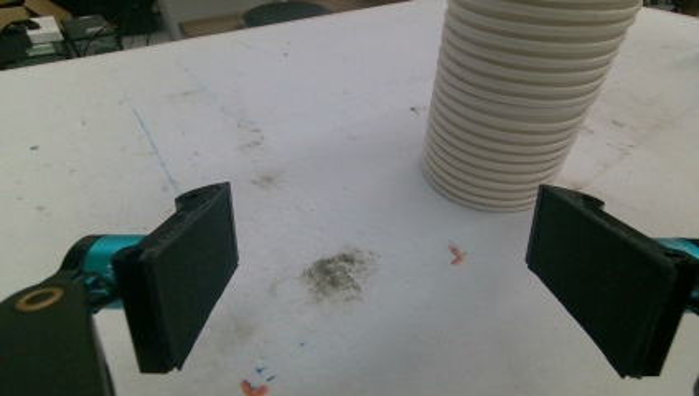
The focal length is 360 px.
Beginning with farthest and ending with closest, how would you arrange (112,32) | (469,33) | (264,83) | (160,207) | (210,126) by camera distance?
(112,32)
(264,83)
(210,126)
(160,207)
(469,33)

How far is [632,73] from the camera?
0.331 meters

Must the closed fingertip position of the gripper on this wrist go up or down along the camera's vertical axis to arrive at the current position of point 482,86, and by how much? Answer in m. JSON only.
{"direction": "up", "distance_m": 0.054}

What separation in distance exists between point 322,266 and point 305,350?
0.038 meters

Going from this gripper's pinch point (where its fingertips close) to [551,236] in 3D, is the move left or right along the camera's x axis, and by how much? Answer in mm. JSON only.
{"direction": "right", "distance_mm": 43}

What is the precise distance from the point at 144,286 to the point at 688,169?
28.7 centimetres

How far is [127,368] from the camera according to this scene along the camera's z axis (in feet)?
0.342

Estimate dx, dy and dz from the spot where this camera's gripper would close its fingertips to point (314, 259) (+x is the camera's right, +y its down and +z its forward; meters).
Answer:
(-0.025, 0.020, 0.043)

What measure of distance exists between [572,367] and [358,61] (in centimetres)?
29.0

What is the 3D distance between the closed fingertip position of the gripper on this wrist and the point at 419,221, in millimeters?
68

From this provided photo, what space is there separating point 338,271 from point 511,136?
9.5 centimetres

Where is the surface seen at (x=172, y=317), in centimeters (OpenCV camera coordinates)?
(-3.4, 2.3, 6.9)

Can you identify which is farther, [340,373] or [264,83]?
[264,83]

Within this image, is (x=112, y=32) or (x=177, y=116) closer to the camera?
(x=177, y=116)

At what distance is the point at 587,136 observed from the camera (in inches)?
9.52

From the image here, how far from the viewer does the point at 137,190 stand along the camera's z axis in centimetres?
19.0

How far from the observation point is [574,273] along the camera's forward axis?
0.084 meters

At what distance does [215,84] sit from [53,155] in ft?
0.406

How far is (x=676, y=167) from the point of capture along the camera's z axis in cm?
21.6

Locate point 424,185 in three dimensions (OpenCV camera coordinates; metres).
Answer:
(0.041, -0.007, 0.198)

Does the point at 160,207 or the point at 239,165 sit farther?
the point at 239,165

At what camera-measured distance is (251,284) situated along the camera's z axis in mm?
146

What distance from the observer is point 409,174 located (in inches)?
8.11

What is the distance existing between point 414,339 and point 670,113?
28.7cm

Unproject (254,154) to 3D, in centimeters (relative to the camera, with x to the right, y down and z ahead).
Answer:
(-5.8, -2.6, 21.7)

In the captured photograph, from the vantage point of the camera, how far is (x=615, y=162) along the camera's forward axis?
21.9 cm

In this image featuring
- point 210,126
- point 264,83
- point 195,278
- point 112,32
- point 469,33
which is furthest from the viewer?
point 112,32
